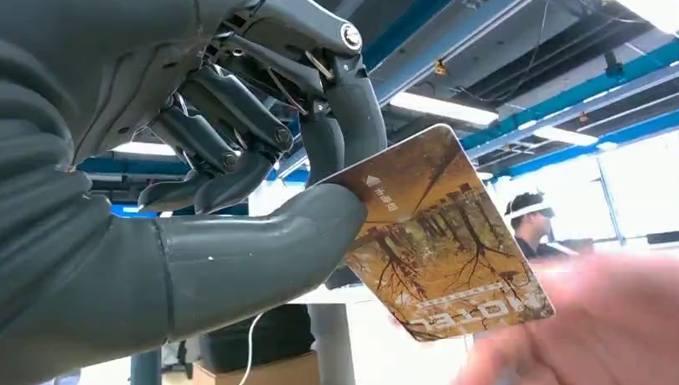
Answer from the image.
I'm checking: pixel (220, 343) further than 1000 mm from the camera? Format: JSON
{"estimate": false}
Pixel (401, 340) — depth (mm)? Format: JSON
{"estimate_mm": 469}
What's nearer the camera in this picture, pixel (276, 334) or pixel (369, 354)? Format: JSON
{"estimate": "pixel (369, 354)"}
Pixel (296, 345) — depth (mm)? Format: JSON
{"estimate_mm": 714}
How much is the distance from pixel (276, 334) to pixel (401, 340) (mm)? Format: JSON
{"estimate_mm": 324}
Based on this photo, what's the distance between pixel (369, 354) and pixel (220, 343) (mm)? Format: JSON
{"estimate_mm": 342}
